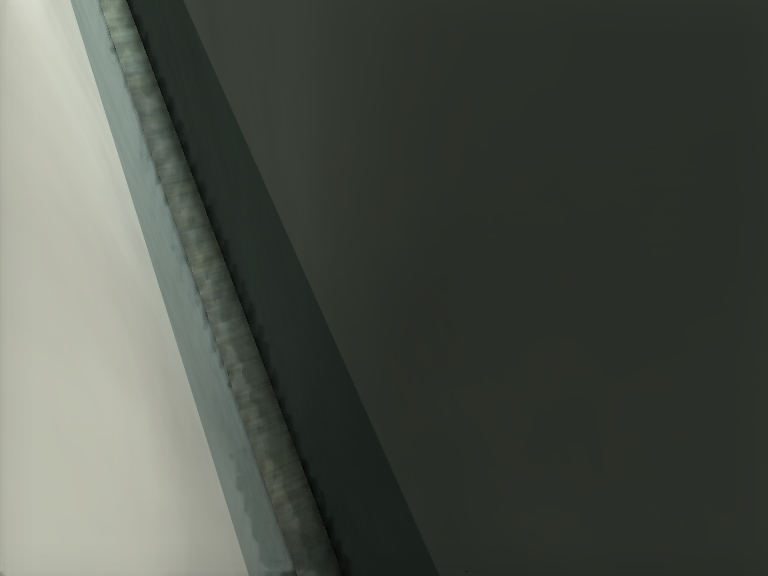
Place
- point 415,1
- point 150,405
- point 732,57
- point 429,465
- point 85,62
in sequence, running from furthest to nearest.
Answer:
1. point 85,62
2. point 429,465
3. point 150,405
4. point 415,1
5. point 732,57

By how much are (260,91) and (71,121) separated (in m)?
0.118

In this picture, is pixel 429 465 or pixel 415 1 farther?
pixel 429 465

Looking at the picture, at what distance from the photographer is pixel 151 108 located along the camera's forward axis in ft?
5.778

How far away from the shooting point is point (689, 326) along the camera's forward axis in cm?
7.9

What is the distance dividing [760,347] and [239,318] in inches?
57.59

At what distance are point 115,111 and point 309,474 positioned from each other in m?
0.850

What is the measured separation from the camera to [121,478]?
11.2cm

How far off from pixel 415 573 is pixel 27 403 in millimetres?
345

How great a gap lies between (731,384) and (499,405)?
7.8cm

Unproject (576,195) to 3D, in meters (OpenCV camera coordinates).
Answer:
(0.037, -0.018, 0.093)

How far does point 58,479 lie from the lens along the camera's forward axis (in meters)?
0.080

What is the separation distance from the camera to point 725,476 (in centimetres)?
8.2

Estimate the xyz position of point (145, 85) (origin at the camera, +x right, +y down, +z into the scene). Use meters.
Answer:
(-0.887, -0.753, 1.807)

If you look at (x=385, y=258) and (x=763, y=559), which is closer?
(x=763, y=559)

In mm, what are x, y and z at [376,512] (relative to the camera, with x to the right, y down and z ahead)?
(-7, 197, 425)

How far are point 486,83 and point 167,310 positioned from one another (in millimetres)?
304

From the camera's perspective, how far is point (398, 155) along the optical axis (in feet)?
0.515

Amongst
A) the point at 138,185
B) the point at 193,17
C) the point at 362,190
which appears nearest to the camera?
the point at 362,190

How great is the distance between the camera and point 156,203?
744 millimetres

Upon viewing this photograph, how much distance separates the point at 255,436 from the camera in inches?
51.29

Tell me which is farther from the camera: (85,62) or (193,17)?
(193,17)

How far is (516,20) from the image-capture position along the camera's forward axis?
0.092 m
